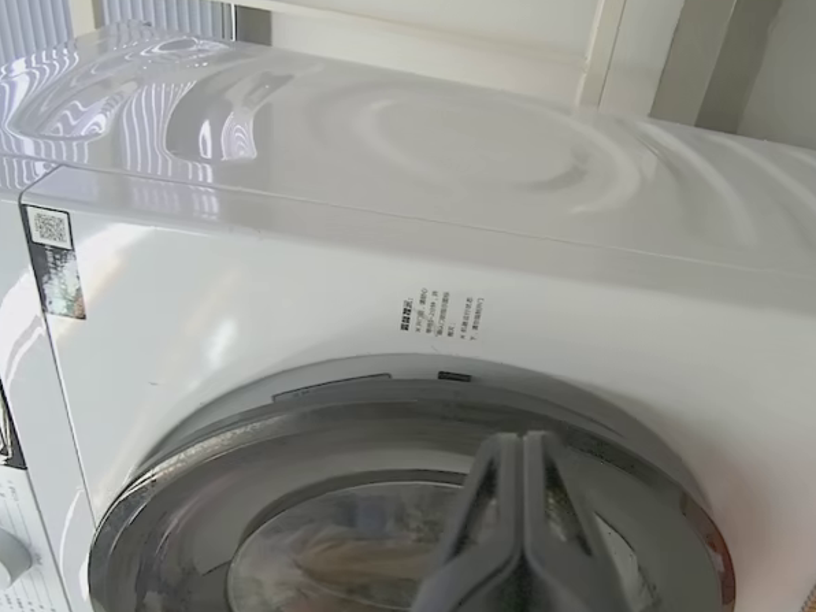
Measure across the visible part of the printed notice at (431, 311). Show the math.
Real size ≈ 4.8 cm
Opposite edges: (402, 306), (484, 321)
Size in pixels = sqrt((484 - 402)^2 + (321 - 306)^2) = 83 px
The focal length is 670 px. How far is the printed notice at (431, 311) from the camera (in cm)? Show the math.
Depth = focal length * real size / size in pixels = 670 * 4.8 / 83 = 38.7 cm
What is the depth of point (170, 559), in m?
0.462
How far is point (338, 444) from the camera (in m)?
0.396
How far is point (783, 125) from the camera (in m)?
0.917
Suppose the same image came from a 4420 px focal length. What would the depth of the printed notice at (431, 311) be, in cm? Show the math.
Depth = focal length * real size / size in pixels = 4420 * 4.8 / 83 = 255.6 cm
